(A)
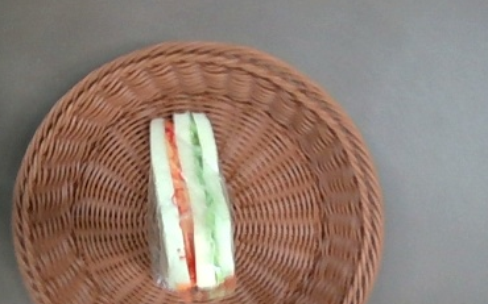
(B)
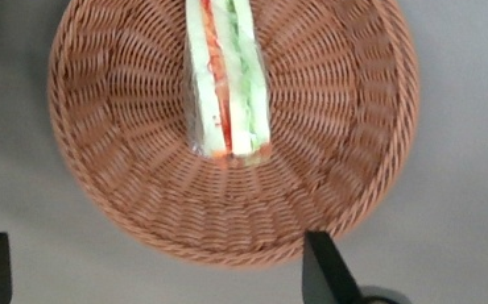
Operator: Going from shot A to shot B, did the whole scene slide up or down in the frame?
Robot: Up.
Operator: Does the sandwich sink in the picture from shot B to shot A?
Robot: Yes.
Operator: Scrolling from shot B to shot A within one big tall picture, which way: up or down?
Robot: Up.
